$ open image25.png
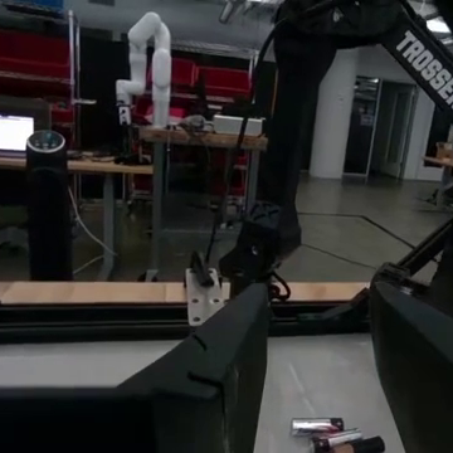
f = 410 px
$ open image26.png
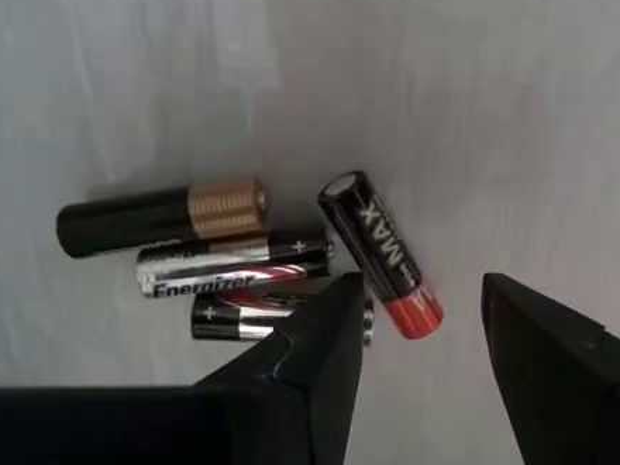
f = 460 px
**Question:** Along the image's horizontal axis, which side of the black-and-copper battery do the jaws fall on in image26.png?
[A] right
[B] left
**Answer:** A

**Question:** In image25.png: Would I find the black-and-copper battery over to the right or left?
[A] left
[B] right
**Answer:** B

